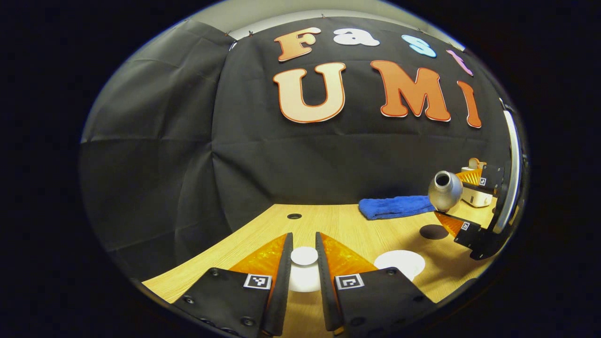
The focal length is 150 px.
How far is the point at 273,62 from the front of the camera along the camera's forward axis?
1.698ft

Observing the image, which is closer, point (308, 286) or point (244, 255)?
point (308, 286)

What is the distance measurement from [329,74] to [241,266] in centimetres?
68.9

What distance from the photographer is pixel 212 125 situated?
575 millimetres

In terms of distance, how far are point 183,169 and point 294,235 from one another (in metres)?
0.465

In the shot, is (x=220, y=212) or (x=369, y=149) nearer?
(x=369, y=149)

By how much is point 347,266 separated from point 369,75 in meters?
0.677

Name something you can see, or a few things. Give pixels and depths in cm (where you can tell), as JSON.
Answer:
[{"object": "coaster", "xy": [433, 231]}, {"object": "blue towel", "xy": [392, 206], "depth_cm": 45.5}, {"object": "teacup lid", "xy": [304, 257], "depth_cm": 10.2}, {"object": "table", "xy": [347, 220], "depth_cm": 47.2}]

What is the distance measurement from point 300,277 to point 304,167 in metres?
0.543

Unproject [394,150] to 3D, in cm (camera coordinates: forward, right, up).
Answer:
(50.1, 36.3, 9.9)

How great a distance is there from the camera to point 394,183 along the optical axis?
1.760ft

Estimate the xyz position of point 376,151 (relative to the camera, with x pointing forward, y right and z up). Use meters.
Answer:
(0.526, 0.291, 0.094)

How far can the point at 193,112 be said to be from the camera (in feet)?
1.467

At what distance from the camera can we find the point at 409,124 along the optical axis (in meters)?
0.447

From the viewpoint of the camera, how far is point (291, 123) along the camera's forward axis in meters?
0.577

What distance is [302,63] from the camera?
19.54 inches

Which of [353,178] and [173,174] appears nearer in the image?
[173,174]

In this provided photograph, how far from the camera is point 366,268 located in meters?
0.077
